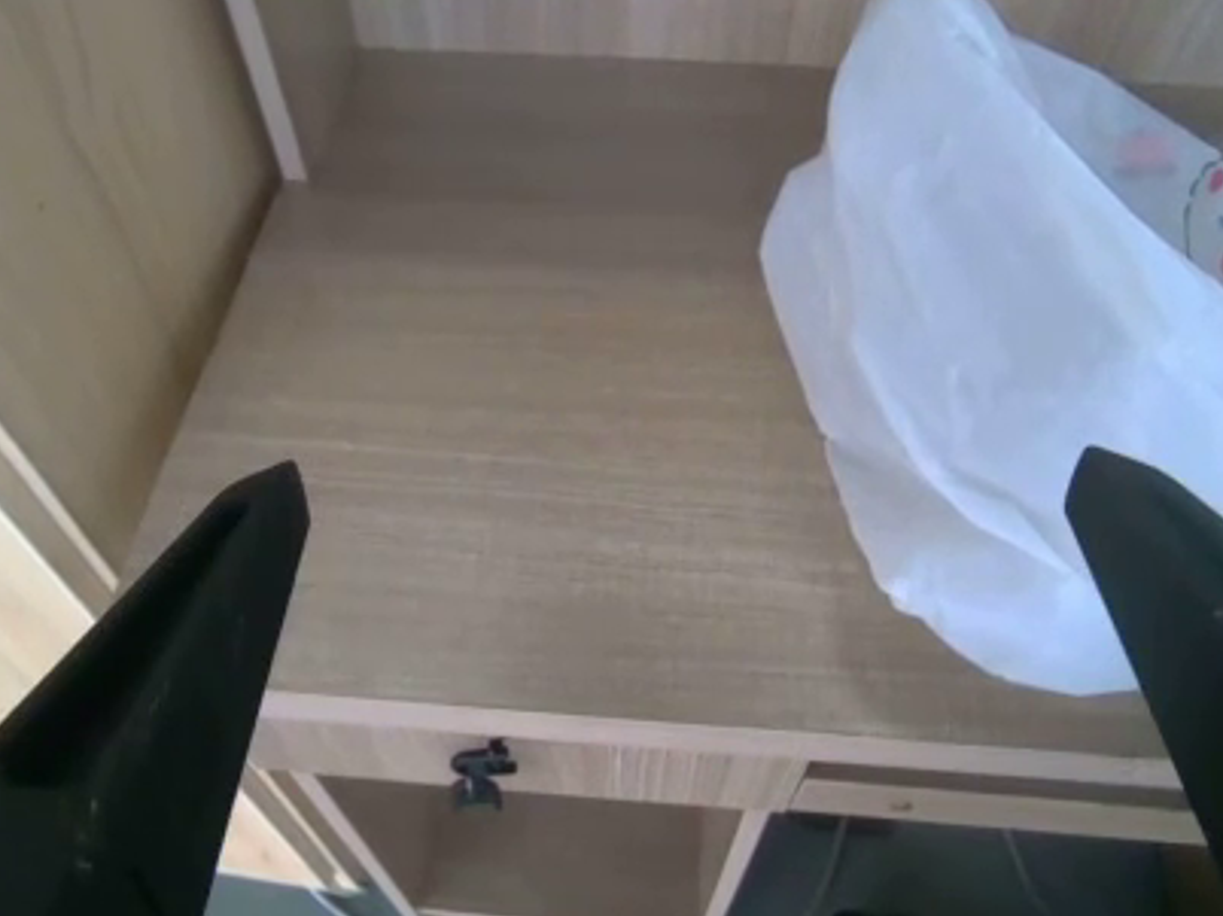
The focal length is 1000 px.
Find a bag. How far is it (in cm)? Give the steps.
Location: (1078, 330)
Edge pixels: (876, 586), (1209, 274)
Apparent size = sqrt((1209 - 876)^2 + (586 - 274)^2) = 456 px
Physical size: about 14.9 cm
Distance from the camera = focal length * physical size / apparent size = 1000 * 14.9 / 456 = 32.7 cm
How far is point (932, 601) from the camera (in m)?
0.355
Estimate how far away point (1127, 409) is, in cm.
31.7
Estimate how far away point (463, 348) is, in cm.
49.0
